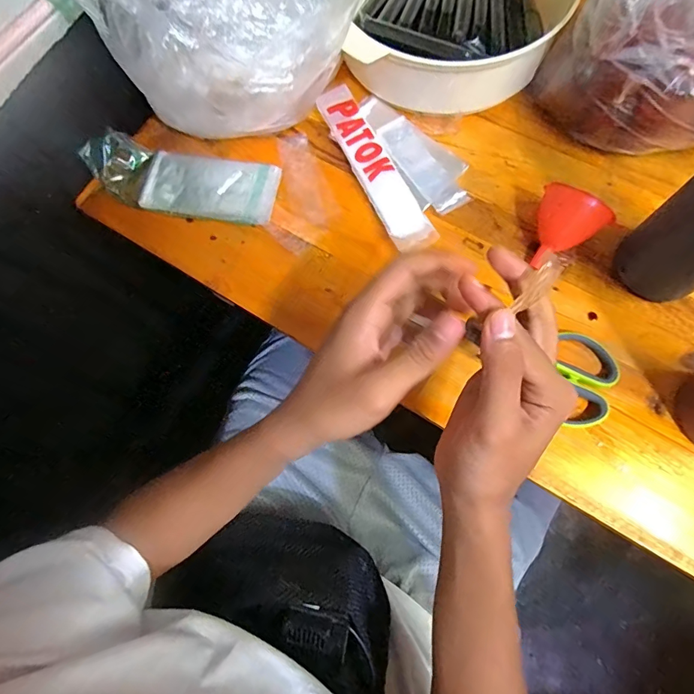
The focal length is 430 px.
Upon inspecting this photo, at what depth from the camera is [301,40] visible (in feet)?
1.11

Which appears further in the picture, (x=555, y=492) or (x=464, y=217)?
(x=464, y=217)

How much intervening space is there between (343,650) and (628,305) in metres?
0.39

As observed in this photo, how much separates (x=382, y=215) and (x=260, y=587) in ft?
1.17

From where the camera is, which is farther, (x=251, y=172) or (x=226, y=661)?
(x=251, y=172)

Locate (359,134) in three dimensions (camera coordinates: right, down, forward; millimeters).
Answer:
(13, -212, 431)

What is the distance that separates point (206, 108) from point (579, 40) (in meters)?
0.34

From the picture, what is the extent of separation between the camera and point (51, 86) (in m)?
0.35

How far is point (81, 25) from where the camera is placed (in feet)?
1.14

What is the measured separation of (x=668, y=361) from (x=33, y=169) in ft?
1.85

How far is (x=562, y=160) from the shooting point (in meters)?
0.43

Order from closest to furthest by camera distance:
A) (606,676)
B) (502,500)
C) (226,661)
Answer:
(502,500) → (226,661) → (606,676)

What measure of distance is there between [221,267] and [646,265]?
0.37 metres

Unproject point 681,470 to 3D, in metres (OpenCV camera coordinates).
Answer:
(0.265, 0.098, 0.345)

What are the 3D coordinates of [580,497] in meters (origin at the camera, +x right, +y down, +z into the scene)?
(0.185, 0.119, 0.343)

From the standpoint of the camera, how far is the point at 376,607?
0.42m

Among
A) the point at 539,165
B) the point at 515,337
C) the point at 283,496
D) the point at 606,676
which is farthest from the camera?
the point at 606,676

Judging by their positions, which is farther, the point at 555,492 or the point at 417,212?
the point at 417,212

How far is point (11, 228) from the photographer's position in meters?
0.36

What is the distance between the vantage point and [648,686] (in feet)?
2.98

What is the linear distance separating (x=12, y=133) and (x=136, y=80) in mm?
107

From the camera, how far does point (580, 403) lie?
362 mm

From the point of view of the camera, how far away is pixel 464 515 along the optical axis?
0.26m
